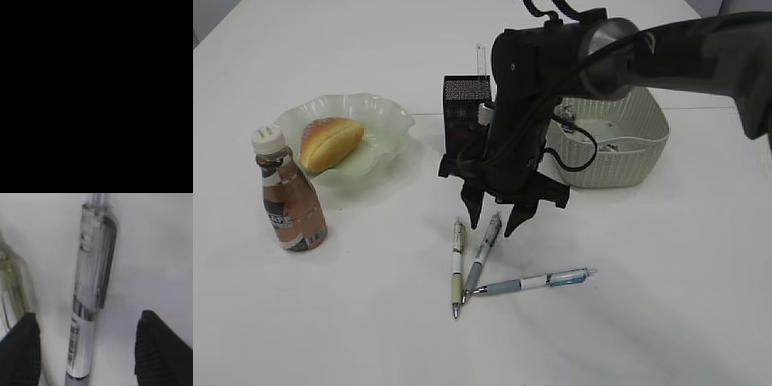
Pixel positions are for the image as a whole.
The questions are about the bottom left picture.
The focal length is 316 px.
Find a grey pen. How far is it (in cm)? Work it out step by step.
Pixel: (89, 325)
Edge pixels: (73, 298), (104, 301)
Apparent span = √((104 − 73)² + (301 − 298)²) = 31 px
Physical span ≈ 1.5 cm
Depth = focal length × physical span ÷ apparent span = 316 × 1.5 ÷ 31 = 15.3 cm
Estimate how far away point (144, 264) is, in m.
0.141
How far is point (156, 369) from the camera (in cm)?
9.1
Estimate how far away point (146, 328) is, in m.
0.101
